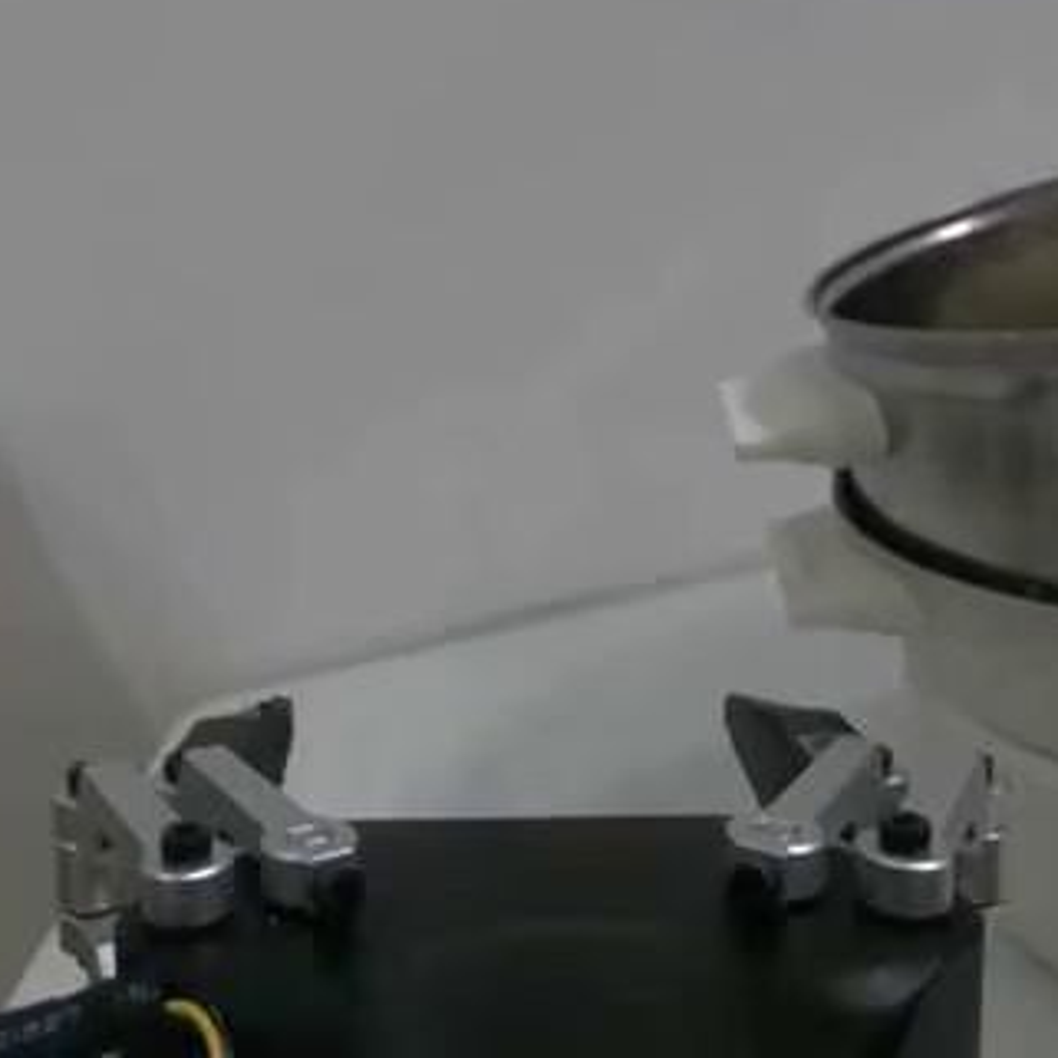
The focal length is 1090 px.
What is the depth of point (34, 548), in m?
0.75
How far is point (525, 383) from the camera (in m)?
0.69
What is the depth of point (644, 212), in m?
0.66
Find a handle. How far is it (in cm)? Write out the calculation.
Position in the image: (799, 410)
Endpoints: (733, 430), (870, 395)
Size in the image = √((870 − 733)² + (430 − 395)²) = 141 px
Real size ≈ 4.4 cm
Distance from the camera = focal length × real size / size in the image = 1090 × 4.4 / 141 = 34.0 cm
